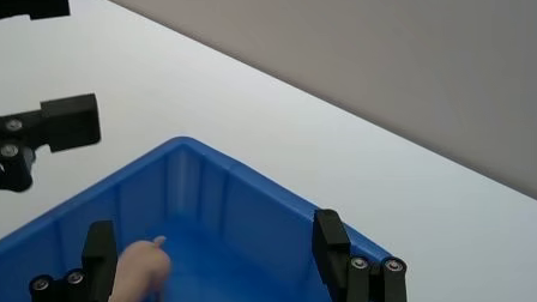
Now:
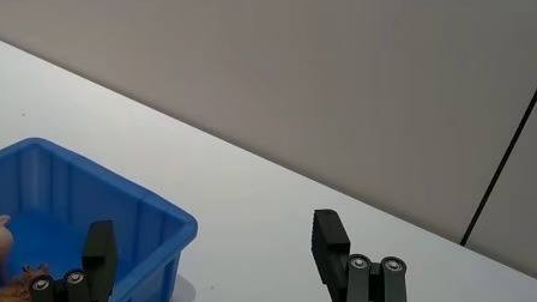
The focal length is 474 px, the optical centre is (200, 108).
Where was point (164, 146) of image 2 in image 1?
[312, 135]
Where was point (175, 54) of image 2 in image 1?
[324, 25]
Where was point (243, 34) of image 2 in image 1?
[420, 2]
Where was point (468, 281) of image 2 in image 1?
out of view
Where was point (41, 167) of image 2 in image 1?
[189, 170]
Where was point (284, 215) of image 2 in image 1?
[472, 232]
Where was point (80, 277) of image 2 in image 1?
on the gripper
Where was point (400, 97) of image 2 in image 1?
out of view
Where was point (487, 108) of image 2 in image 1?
out of view
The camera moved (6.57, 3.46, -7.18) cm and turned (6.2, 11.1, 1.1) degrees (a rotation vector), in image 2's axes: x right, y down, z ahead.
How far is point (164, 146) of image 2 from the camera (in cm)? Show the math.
In image 1: (312, 135)
Lens distortion: small
Corrected for the turn = (312, 135) rotated by (-6.2, -11.1, -1.1) degrees = (220, 184)
Disparity in x = 220 - 164 = 56 px
Pixels from centre = 220 - 200 = 20 px
Depth = (focal length * move right - pixels from centre * move ahead) / disparity = (474 * 6.57 - 20 * (-7.18)) / 56 = (3114.18 - (-143.6)) / 56 = 3257.78 / 56 = 58.2 cm
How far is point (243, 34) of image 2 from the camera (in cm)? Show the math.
In image 1: (420, 2)
Lens distortion: small
Corrected for the turn = (420, 2) rotated by (-6.2, -11.1, -1.1) degrees = (312, 57)
Disparity in x = 312 - 243 = 69 px
Pixels from centre = 312 - 200 = 112 px
Depth = (focal length * move right - pixels from centre * move ahead) / disparity = (474 * 6.57 - 112 * (-7.18)) / 69 = (3114.18 - (-804.16)) / 69 = 3918.34 / 69 = 56.8 cm
